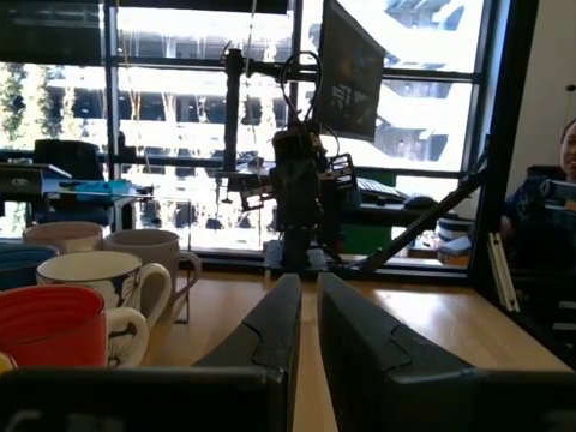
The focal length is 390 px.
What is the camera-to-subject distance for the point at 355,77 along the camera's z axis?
133.3cm

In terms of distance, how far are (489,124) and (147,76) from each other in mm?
3035

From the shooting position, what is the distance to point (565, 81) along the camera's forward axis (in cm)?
295.3

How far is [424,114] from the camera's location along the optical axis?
3.463m

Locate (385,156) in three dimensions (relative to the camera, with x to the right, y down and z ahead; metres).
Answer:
(0.862, -0.528, 3.505)

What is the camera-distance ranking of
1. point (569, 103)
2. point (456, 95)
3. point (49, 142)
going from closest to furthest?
point (49, 142) < point (569, 103) < point (456, 95)

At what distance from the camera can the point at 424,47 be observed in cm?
335.5

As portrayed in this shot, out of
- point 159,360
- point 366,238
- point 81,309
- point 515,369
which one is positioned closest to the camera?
point 81,309

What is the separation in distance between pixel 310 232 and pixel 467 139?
10.609ft

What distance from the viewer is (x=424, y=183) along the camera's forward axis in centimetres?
355.7

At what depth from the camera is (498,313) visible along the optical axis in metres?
0.672

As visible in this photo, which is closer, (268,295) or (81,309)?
(268,295)

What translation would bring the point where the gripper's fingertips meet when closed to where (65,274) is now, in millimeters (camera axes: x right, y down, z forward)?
(-185, 27, 194)

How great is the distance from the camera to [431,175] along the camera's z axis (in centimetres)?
355.6

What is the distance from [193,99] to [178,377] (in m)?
3.426

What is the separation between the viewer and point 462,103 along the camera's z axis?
3466 millimetres

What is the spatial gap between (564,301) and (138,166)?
315.1cm

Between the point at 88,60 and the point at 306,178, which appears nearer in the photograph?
the point at 306,178

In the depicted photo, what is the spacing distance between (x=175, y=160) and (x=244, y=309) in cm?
288.6

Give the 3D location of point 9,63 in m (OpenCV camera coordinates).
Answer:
(-2.260, -1.239, 3.019)

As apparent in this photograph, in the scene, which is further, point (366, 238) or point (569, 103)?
point (569, 103)

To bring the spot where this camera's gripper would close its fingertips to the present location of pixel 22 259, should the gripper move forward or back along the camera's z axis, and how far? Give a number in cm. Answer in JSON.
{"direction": "forward", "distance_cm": 25.4}

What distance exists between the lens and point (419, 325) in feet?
1.963

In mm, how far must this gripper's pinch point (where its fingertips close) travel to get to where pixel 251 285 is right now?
626

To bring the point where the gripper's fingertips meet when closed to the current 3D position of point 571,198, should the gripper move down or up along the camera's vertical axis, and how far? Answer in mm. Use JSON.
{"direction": "up", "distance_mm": 59}

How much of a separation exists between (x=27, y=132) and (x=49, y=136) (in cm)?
18.7

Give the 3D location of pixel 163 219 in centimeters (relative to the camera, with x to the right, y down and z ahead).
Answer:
(-109.2, 2.6, 335.5)
